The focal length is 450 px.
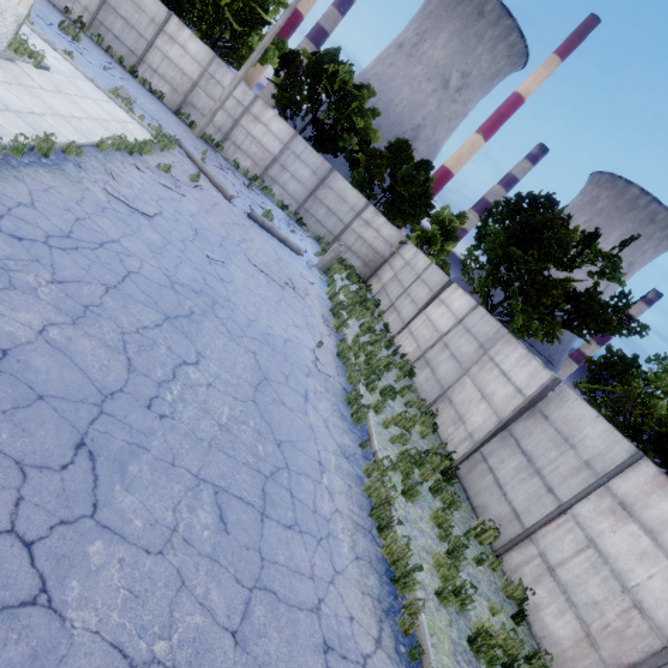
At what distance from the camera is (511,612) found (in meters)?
9.14

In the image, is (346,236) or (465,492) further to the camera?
(346,236)

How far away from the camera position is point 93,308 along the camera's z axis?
6015mm

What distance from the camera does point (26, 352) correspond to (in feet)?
15.1

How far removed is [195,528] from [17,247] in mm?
4367

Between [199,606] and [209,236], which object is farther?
[209,236]

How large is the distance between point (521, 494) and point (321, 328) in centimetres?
672

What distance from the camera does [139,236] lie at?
881cm

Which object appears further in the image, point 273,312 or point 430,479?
point 273,312

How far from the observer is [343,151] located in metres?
32.5

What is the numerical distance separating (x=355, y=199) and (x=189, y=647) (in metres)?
25.6

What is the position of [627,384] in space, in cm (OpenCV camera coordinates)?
(995, 168, 1651)

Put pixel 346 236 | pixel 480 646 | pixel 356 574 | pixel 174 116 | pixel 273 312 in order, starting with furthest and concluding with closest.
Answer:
pixel 346 236
pixel 174 116
pixel 273 312
pixel 480 646
pixel 356 574

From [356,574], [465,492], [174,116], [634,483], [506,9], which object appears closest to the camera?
[356,574]

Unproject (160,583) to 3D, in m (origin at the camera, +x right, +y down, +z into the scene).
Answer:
(-1.55, 2.20, 3.96)

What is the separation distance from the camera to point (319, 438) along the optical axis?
27.4ft

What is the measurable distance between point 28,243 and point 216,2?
23.1 metres

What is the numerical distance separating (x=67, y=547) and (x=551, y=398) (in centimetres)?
1158

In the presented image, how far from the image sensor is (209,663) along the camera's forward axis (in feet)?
12.5

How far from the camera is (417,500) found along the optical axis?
925 cm

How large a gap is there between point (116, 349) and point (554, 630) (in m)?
9.10

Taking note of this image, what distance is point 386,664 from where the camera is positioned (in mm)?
5453

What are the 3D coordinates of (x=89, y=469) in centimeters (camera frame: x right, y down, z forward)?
(-236, 129, 420)
